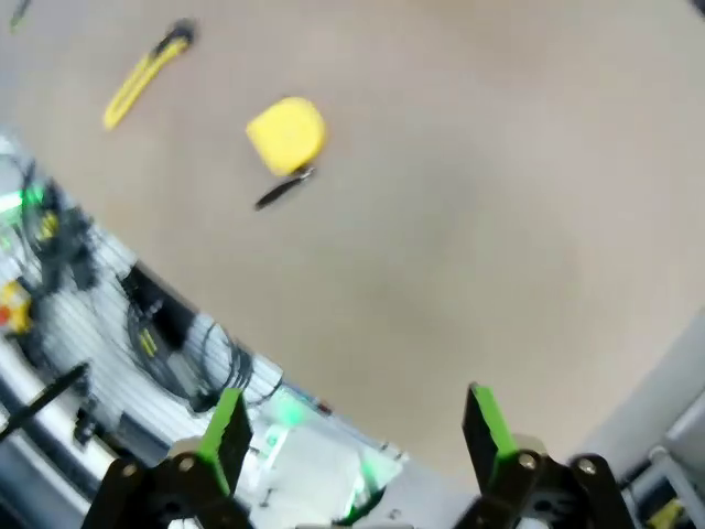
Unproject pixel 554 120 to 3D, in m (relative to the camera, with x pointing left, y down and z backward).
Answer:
(-0.179, -0.137, -0.305)

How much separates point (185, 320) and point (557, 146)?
553 mm

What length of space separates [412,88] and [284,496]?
0.499 meters

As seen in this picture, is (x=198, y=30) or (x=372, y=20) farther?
(x=198, y=30)

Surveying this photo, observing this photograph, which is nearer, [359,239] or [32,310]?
[359,239]

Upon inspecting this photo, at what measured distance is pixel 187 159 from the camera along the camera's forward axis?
1.231 ft

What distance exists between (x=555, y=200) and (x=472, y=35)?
16.5 centimetres

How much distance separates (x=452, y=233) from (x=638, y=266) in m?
0.197

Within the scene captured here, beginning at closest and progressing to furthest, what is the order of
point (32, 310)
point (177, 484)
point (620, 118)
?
1. point (177, 484)
2. point (620, 118)
3. point (32, 310)

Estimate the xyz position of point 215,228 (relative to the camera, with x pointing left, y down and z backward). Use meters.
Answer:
(0.141, -0.047, -0.390)

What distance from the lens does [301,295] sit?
15.46 inches

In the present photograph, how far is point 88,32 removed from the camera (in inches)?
13.90

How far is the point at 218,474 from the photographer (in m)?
0.090

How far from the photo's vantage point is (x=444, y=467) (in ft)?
1.382

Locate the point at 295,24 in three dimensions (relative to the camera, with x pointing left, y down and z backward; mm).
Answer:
(54, -234, -321)

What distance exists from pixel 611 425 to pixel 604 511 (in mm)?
1650

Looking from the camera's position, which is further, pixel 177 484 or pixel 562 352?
pixel 562 352

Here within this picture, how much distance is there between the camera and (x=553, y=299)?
1.144 ft

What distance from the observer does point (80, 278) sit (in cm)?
60.5

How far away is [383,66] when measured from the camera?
319mm

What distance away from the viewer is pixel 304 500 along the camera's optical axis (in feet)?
1.533

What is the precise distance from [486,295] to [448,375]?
0.091 m

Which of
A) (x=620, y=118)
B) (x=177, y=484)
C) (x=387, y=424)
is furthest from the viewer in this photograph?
(x=387, y=424)
